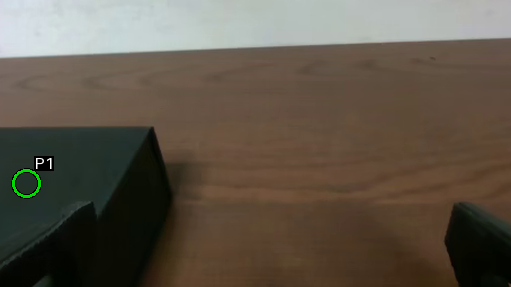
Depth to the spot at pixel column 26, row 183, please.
0.244m
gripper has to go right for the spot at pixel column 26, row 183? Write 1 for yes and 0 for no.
0
